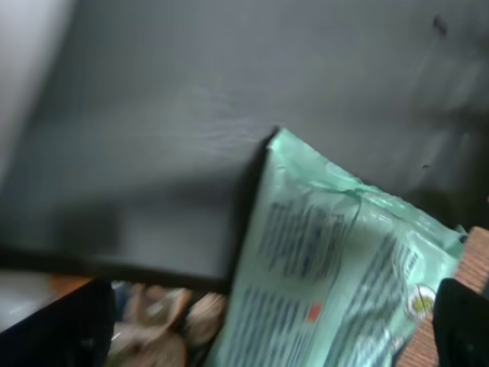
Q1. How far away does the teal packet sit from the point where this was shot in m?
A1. 0.119

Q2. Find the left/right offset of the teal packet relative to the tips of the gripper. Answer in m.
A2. right 0.027

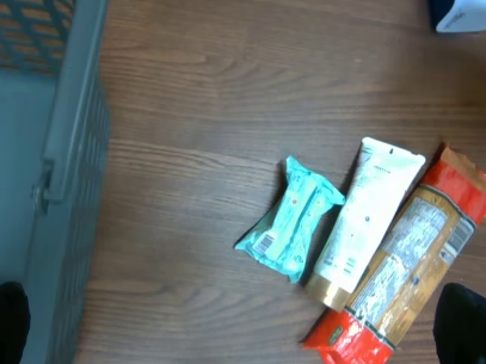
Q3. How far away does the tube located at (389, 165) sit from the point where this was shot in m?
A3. 0.463

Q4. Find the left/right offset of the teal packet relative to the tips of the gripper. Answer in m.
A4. right 0.057

